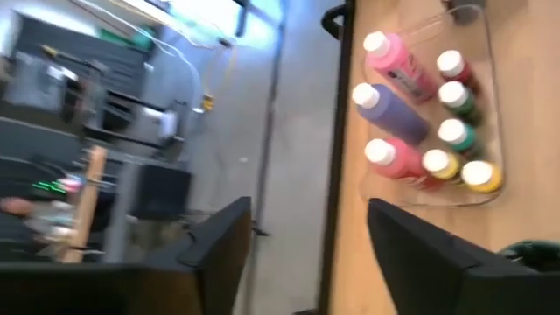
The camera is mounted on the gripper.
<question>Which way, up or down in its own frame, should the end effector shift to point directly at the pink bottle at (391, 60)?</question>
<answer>up</answer>
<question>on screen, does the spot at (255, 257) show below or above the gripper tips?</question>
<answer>below</answer>
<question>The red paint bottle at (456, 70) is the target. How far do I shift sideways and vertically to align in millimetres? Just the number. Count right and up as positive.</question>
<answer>(+207, +41)</answer>
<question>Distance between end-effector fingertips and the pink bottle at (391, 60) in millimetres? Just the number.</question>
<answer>333</answer>
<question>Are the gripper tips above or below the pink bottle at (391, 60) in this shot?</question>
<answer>below</answer>
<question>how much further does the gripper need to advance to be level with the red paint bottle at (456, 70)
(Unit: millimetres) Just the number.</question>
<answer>274</answer>
